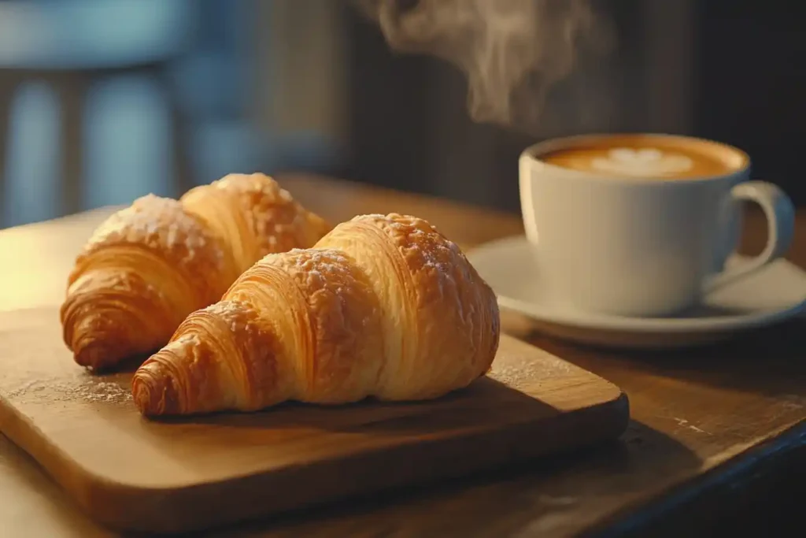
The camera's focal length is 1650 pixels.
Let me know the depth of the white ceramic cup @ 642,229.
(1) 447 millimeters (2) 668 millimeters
2
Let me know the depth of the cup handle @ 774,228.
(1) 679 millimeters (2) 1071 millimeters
1
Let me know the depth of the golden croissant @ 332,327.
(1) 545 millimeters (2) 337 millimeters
1
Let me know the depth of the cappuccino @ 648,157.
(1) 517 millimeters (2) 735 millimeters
2
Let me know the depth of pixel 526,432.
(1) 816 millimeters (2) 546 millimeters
2
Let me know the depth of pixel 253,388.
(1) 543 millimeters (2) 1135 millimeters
1
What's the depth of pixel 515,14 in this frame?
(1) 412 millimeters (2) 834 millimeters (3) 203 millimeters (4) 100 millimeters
2
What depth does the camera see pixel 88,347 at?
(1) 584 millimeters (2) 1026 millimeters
1
